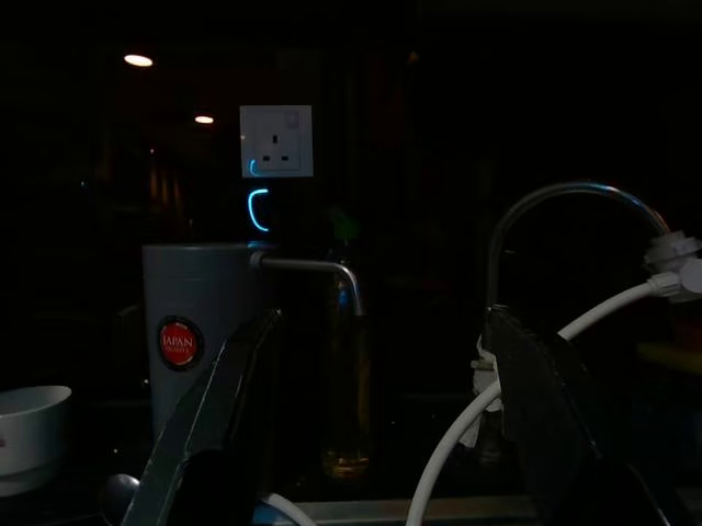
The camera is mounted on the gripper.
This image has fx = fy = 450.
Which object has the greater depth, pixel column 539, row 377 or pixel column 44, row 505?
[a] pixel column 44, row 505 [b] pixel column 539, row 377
a
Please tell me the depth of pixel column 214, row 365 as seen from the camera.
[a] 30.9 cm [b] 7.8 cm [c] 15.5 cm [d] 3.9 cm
b
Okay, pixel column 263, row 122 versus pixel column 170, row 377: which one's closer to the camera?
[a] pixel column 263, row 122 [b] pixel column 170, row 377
b
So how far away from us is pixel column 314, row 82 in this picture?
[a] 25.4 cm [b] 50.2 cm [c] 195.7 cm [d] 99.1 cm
b
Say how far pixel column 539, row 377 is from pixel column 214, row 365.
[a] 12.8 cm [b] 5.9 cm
b
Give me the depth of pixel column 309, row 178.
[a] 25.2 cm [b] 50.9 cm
b
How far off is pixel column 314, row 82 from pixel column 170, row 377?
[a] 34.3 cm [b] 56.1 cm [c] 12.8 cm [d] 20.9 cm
a
